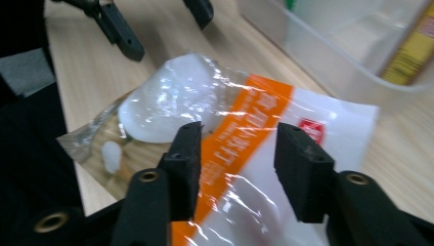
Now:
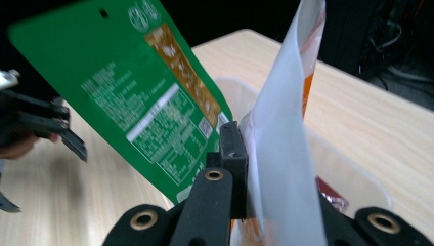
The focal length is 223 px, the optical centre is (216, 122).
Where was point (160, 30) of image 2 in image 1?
out of view
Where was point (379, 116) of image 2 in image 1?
out of view
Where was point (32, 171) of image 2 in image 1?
[80, 17]
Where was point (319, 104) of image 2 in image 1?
out of view
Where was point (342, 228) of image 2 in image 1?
on the gripper
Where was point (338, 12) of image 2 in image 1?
out of view
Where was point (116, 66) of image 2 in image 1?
out of view
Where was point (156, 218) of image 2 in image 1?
on the gripper
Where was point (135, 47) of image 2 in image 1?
out of view
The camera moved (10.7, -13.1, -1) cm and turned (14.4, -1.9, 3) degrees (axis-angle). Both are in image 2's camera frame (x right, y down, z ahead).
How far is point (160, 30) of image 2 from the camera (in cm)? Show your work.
Same point in image 1: out of view, so can't triangulate
Depth by eye ≈ 23.9 cm
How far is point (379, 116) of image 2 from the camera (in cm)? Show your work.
Same point in image 1: out of view, so can't triangulate
Depth by eye ≈ 33.5 cm
